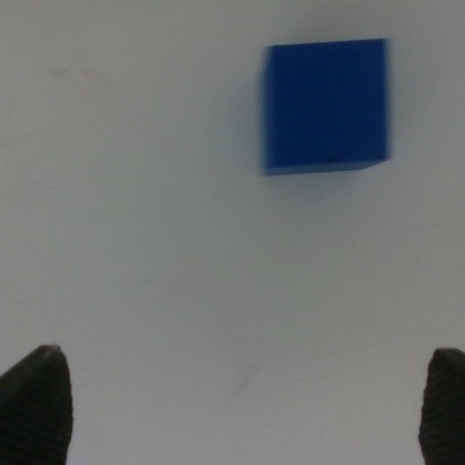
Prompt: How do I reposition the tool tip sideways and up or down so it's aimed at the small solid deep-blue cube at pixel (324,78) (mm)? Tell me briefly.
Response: 38 mm right and 49 mm up, then it's aligned.

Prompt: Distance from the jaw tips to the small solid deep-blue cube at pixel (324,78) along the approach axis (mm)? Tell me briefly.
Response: Approx. 150 mm.

